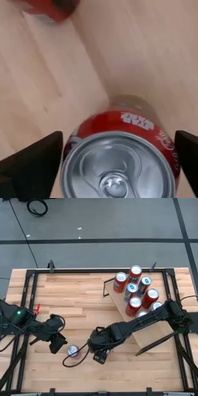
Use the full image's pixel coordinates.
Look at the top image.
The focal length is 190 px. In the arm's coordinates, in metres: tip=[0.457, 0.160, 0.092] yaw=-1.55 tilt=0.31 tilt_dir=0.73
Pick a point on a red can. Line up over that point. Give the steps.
Red can: pixel (118, 156)
Going straight down, the gripper lands at: (121, 137)
Error right in the picture ≈ 0.002 m
Error up in the picture ≈ -0.001 m
Picture right, in the arm's axes = (cos(yaw), sin(yaw)) = (cos(-1.55), sin(-1.55)) = (0.021, -1.000)
Picture up, in the arm's axes = (-sin(yaw), cos(yaw)) = (1.000, 0.021)
Move = error right · picture right + error up · picture up = 0.002 · (0.021, -1.000) + (-0.001) · (1.000, 0.021) = (-0.001, -0.002) m
New position = tip + move = (0.457, 0.160) + (-0.001, -0.002) = (0.456, 0.158) m
Length of the move = √((-0.001)² + (-0.002)²) = 0.002 m
Lined up to begin with (within 0.02 m)? 0.002 < 0.02, so yes
